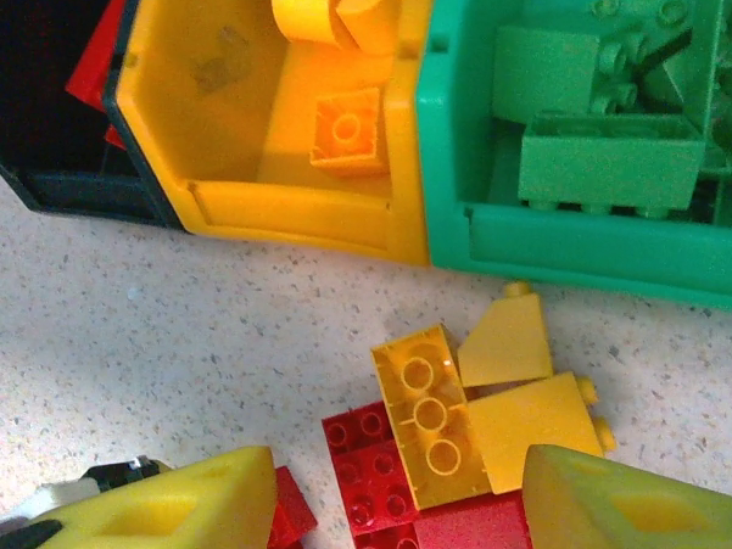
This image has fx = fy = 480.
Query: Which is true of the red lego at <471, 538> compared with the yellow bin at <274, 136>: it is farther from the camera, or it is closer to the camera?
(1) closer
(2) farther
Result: 1
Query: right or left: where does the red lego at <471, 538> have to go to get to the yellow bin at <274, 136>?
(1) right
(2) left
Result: 2
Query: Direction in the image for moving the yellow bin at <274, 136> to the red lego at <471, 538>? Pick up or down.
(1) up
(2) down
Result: 2
